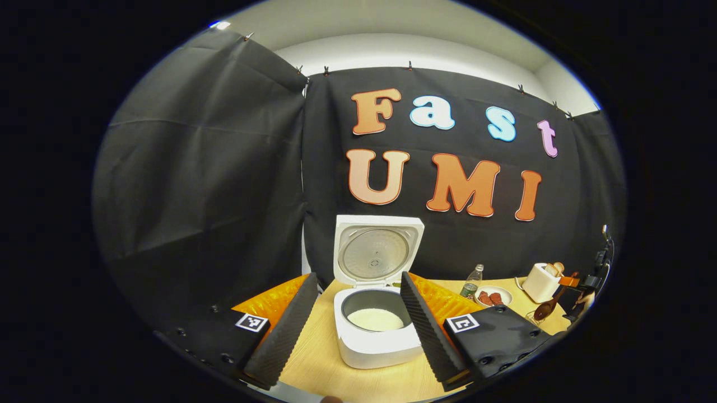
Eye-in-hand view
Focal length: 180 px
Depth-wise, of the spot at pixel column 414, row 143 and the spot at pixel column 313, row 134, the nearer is the spot at pixel column 414, row 143.
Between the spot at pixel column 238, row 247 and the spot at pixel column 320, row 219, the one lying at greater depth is the spot at pixel column 320, row 219.
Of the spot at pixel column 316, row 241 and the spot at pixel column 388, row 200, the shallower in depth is the spot at pixel column 388, row 200.
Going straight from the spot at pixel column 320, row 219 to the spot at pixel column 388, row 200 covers 43.7cm.
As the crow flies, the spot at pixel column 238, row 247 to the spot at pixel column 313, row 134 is 81.2cm.
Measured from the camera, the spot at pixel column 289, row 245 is 95.3cm away.
